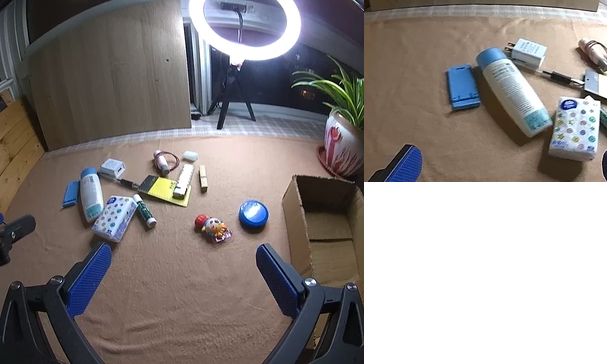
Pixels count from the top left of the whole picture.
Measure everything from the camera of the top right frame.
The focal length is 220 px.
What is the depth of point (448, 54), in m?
0.368
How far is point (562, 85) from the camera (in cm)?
33.5
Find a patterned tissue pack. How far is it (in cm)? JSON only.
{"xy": [575, 129], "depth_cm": 25.3}
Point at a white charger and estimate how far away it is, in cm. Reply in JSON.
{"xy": [528, 52], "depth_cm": 34.3}
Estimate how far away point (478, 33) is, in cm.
40.8
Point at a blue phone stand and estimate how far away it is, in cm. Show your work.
Pixel: (462, 87)
Edge pixels: (448, 90), (476, 84)
Span in the image = √((476 - 448)² + (90 - 84)²) = 29 px
True span ≈ 4.3 cm
Depth = focal length · true span / span in the image = 220 · 4.3 / 29 = 32.6 cm
